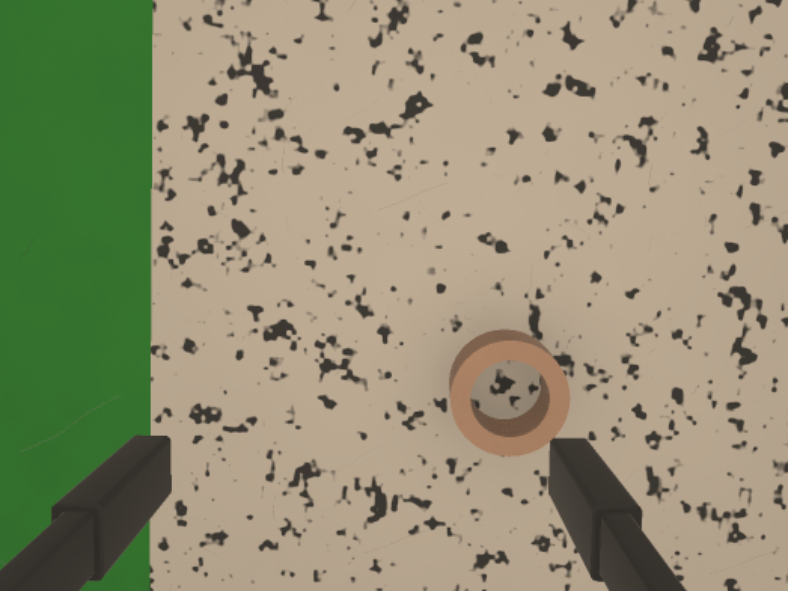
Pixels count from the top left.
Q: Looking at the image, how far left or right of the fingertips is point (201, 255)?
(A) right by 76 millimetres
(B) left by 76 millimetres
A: (B)
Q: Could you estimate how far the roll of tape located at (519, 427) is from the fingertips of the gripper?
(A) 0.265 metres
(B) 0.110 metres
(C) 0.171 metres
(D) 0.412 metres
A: (B)
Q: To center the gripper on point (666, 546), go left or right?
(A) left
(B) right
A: (B)
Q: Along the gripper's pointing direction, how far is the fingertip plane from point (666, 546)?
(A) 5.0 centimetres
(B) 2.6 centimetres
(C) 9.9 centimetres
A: (C)
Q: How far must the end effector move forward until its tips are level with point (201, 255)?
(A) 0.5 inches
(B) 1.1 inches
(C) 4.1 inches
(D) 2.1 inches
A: (C)
